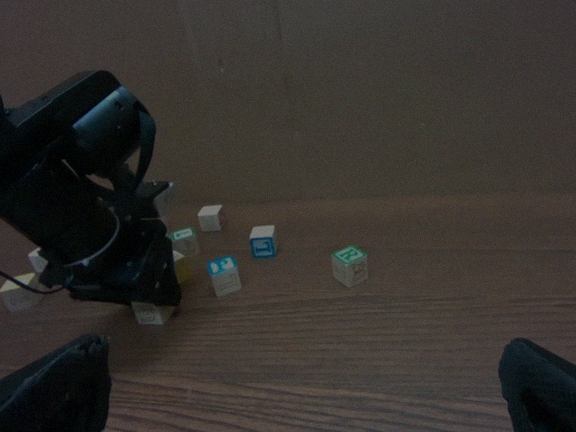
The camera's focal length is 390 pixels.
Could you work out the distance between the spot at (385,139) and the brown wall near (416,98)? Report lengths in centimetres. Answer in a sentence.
In the real scene, the spot at (385,139) and the brown wall near (416,98) are separated by 7.4 cm, point to point.
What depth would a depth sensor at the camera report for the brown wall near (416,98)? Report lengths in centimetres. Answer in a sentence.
From the viewpoint of this photo, the brown wall near (416,98) is 53.9 cm away.
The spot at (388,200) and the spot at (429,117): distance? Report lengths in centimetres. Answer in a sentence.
The real-world distance between the spot at (388,200) and the spot at (429,117) is approximately 13.9 cm.
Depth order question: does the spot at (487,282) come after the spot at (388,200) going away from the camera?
No.
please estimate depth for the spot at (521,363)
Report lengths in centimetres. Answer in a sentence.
The spot at (521,363) appears at a camera distance of 8.3 cm.
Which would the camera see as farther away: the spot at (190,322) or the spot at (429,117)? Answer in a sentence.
Out of the spot at (190,322) and the spot at (429,117), the one further from the camera is the spot at (429,117).
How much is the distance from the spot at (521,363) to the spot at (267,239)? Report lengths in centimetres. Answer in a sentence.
The distance from the spot at (521,363) to the spot at (267,239) is 41.3 cm.
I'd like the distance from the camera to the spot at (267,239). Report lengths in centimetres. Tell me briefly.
The spot at (267,239) is at a depth of 49.0 cm.
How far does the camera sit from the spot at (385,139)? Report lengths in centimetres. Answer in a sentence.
In camera coordinates, the spot at (385,139) has a depth of 57.7 cm.
